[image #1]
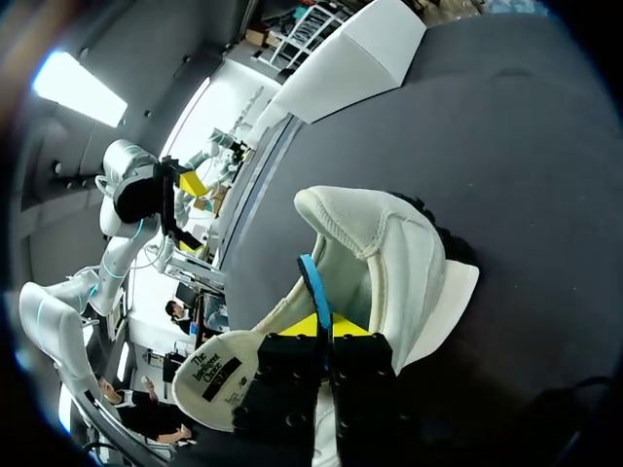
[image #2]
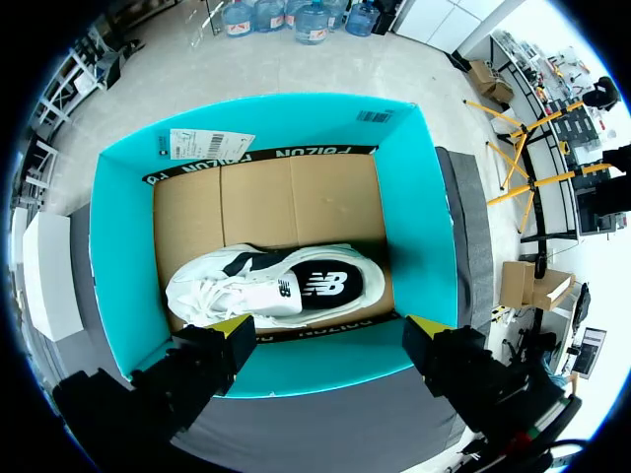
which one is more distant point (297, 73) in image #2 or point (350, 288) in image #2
Point (297, 73) in image #2 is further.
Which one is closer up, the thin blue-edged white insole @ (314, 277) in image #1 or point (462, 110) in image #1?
The thin blue-edged white insole @ (314, 277) in image #1, it seems.
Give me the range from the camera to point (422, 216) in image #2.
Its depth is about 225 millimetres.
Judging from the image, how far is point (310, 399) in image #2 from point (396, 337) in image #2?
Approximately 216 millimetres.
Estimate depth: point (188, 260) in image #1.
Approximately 1650 millimetres.
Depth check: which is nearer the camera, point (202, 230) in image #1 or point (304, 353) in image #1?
It's point (304, 353) in image #1.
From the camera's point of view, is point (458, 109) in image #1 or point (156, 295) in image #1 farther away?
My answer is point (156, 295) in image #1.
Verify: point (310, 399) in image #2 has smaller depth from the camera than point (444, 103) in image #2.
Yes
